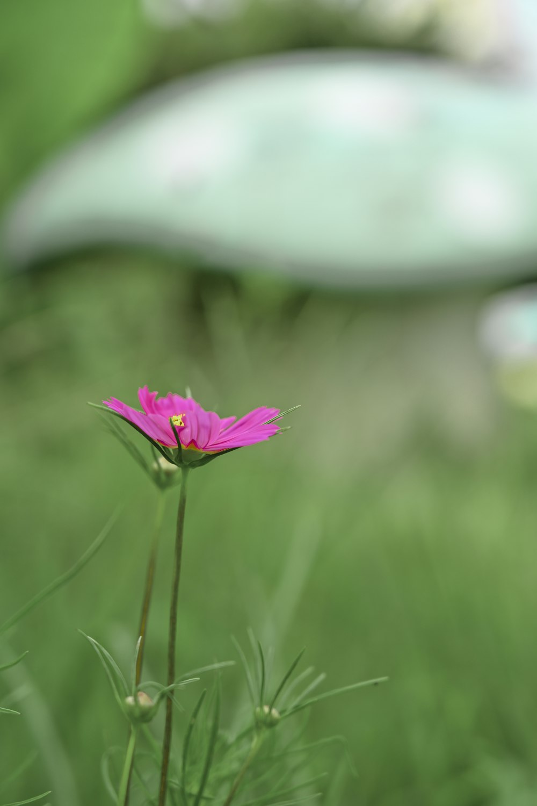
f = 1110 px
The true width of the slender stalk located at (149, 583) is 2 mm.
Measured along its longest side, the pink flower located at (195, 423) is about 61 mm.
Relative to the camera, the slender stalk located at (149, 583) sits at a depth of 401 mm.
